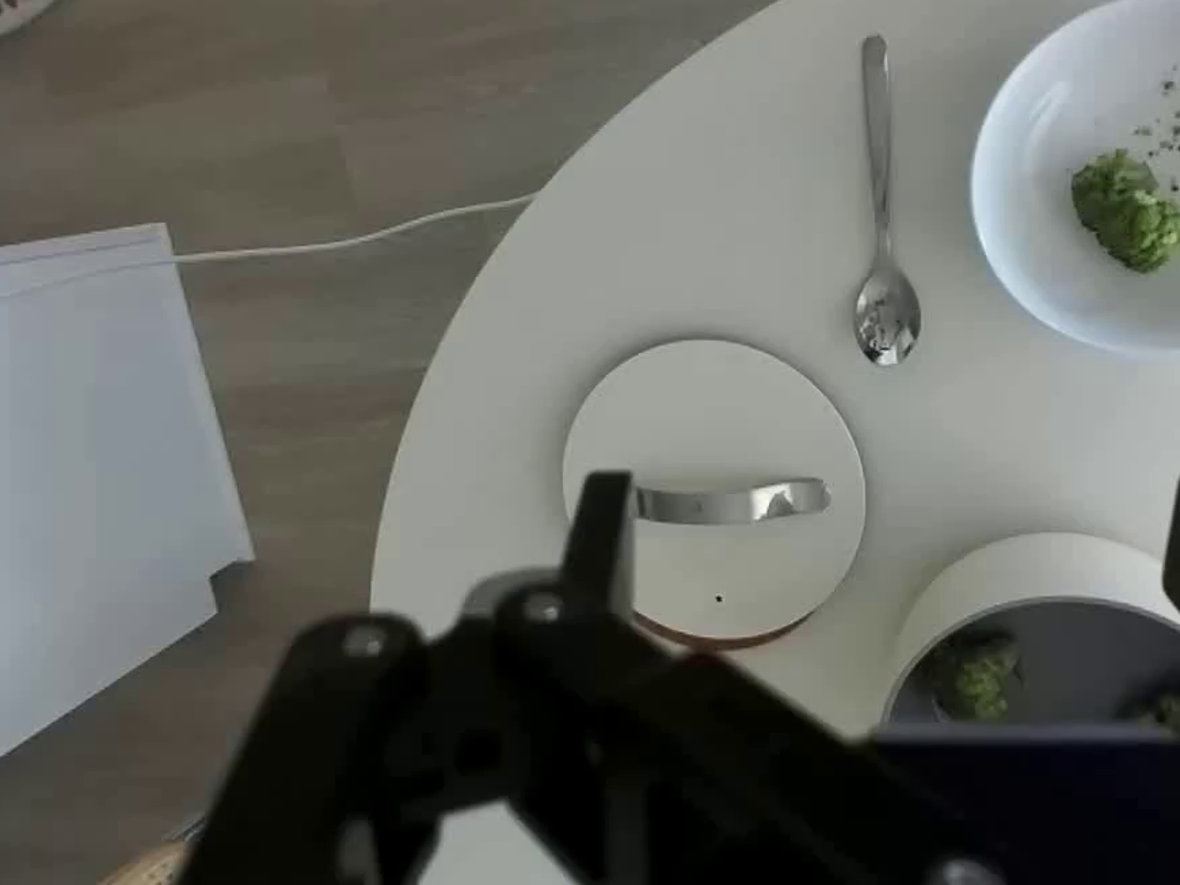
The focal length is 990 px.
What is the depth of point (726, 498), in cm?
63.9
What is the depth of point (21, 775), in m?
2.029
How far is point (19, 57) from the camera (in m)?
1.626
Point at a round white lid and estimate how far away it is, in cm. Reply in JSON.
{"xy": [704, 410], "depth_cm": 63.4}
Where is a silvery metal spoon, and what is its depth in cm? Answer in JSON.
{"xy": [879, 166], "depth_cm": 57.7}
